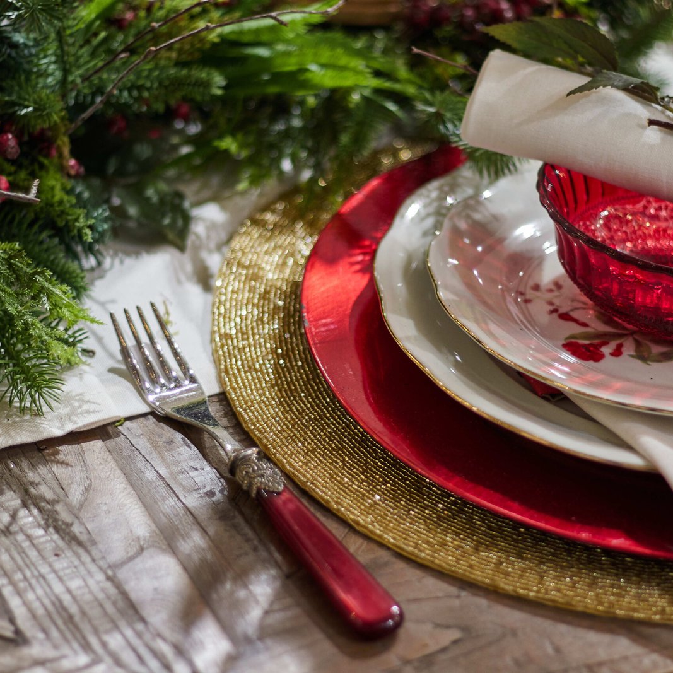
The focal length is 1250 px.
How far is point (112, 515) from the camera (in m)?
0.499
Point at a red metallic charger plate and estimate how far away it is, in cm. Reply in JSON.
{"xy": [452, 424], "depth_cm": 53.1}
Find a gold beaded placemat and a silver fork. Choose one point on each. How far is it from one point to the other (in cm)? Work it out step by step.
Gold beaded placemat: pixel (386, 481), depth ~ 51.5 cm
Silver fork: pixel (260, 484), depth ~ 49.6 cm
Difference across the image ~ 5.0 cm
Depth difference = 51.5 - 49.6 = 1.9 cm
Total distance = sqrt(difference across the image**2 + depth difference**2) = sqrt(5.0**2 + 1.9**2) = 5.3 cm
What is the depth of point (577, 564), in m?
0.481
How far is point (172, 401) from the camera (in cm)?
55.2
